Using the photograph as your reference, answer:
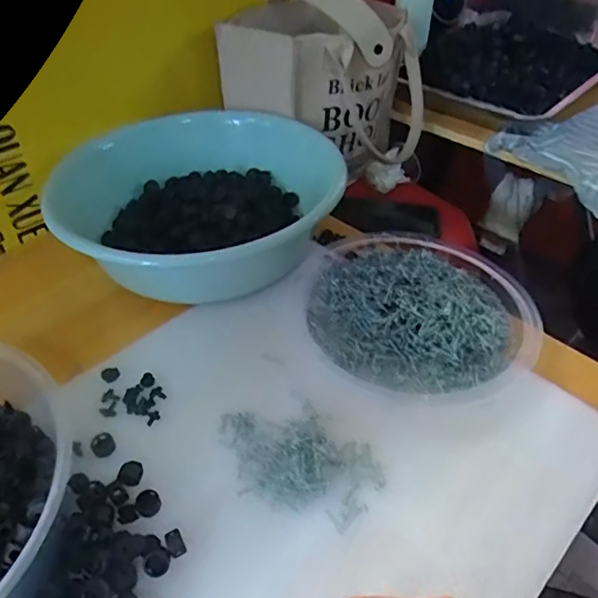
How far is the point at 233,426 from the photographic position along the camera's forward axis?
0.461 metres

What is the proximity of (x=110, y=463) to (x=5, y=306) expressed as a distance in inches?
13.69

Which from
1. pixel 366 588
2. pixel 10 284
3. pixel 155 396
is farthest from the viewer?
pixel 10 284

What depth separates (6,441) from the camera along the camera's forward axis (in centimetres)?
41.0

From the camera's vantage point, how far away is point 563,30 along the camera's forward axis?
88.0cm

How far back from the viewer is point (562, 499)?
0.422 m

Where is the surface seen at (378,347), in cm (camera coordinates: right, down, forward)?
(7.4, 4.5, 50.7)

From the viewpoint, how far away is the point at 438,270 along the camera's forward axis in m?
0.552

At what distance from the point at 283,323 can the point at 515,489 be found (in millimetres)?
250

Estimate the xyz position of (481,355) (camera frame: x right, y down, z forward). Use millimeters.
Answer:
(166, 52, 495)

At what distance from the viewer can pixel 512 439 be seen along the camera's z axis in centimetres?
45.3

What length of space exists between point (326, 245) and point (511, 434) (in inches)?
11.56

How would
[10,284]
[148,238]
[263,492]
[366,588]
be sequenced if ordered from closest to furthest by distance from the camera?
[366,588], [263,492], [148,238], [10,284]

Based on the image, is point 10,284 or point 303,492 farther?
point 10,284

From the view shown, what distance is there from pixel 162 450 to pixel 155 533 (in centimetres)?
6.9

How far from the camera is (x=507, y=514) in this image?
41.6 centimetres

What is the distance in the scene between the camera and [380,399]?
1.545 feet

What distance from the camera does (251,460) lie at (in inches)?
17.24

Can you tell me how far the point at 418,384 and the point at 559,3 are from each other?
0.881 metres

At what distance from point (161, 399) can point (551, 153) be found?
1.826 ft

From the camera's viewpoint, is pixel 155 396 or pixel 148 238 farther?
pixel 148 238

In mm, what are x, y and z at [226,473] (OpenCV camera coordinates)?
(-58, 138, 431)

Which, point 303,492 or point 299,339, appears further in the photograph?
point 299,339
